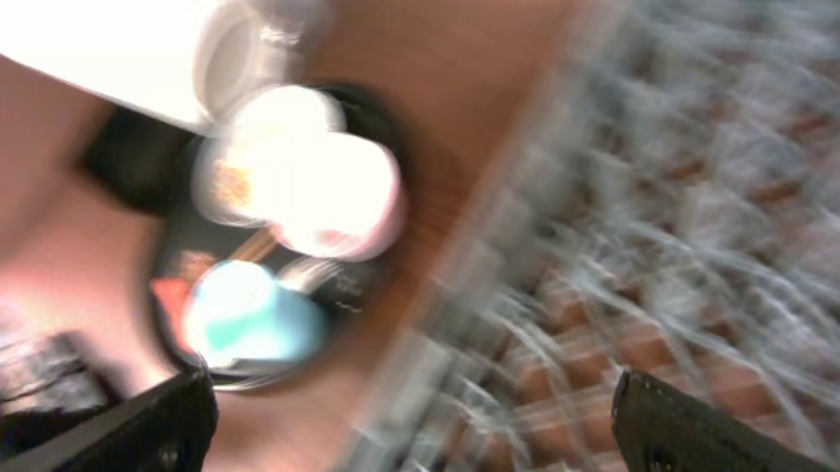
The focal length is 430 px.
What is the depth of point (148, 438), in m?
0.071
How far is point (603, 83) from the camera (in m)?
0.326
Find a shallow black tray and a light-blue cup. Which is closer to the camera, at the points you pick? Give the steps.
Shallow black tray: at (190, 234), depth ≈ 53.0 cm
Light-blue cup: at (255, 321), depth ≈ 31.8 cm
Comparison: 31.8 < 53.0
Answer: light-blue cup
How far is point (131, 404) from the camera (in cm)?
7.2
